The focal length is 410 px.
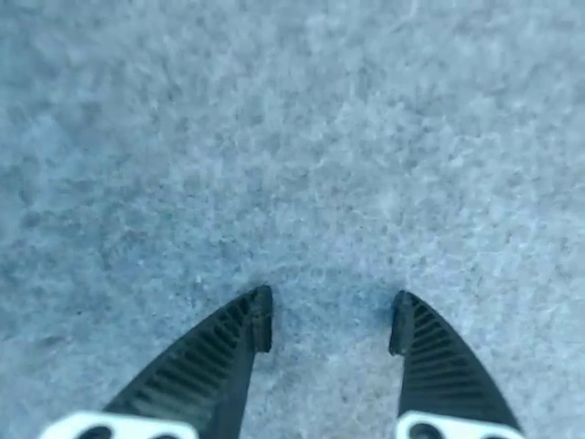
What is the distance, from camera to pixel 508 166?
0.112m

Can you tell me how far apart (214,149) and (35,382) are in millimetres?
90

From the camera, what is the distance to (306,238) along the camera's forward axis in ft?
0.383

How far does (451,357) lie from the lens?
9.3 centimetres

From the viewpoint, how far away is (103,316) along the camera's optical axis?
0.398ft

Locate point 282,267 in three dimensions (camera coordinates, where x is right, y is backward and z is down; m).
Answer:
(-0.006, -0.118, 0.014)

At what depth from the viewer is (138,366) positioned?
124 millimetres

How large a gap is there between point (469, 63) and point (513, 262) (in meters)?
0.056

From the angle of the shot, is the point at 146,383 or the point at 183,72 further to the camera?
the point at 183,72

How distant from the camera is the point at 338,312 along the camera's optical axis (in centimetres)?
11.9

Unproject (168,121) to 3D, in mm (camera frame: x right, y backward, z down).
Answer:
(-37, -112, -27)

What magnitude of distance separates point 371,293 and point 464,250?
0.029 meters

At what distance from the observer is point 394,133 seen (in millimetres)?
111

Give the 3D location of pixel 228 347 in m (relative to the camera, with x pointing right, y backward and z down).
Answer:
(-0.018, -0.097, 0.030)

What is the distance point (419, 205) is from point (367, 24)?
0.163 ft

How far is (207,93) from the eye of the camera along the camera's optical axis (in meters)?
0.111

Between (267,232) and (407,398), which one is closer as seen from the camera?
(407,398)

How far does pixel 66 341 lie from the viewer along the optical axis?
12.2 cm

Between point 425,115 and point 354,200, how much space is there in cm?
2.9

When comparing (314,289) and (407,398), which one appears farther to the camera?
(314,289)
